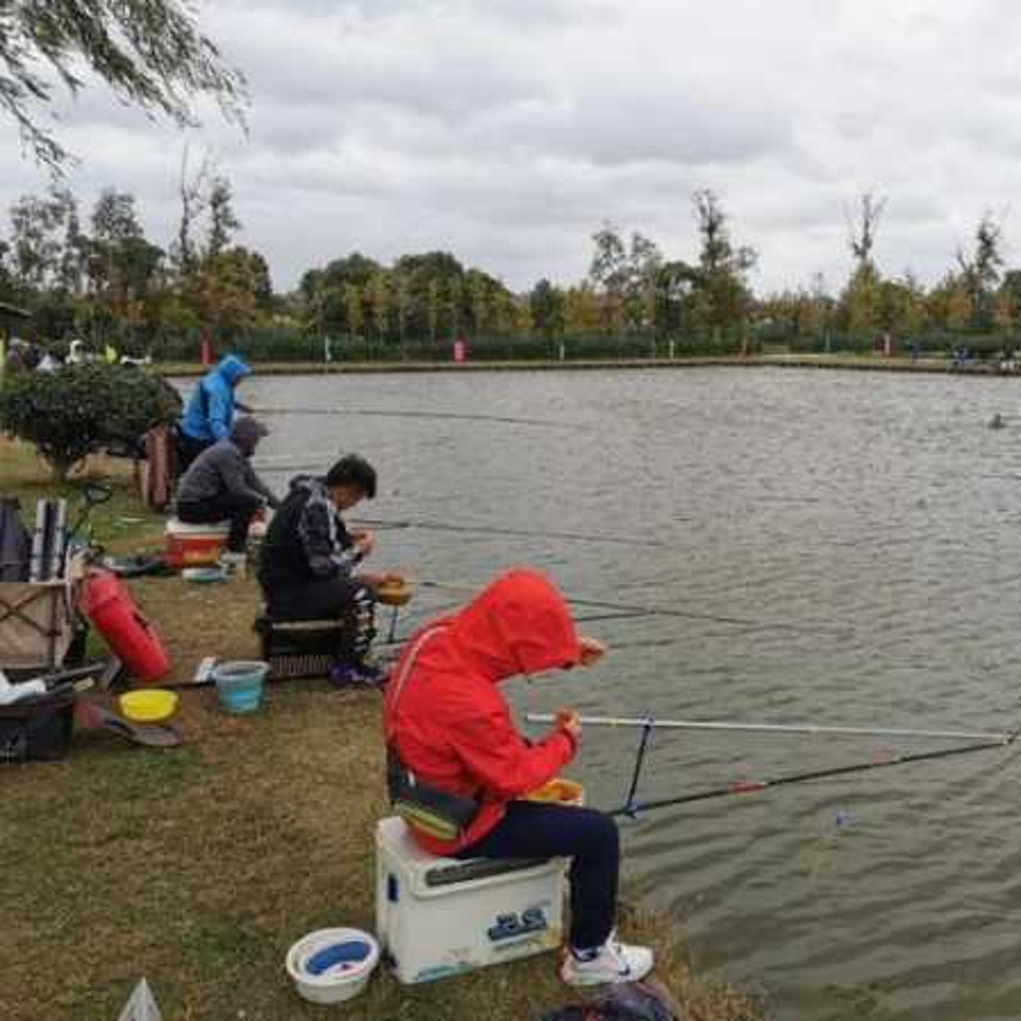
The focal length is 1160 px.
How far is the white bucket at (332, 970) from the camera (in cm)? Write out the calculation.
Edges: (284, 963), (378, 963)
Real span ≈ 27.8 cm
Span in the image = 378 - 284 = 94 px
Distance = focal length × real span / span in the image = 1160 × 27.8 / 94 = 343.1 cm
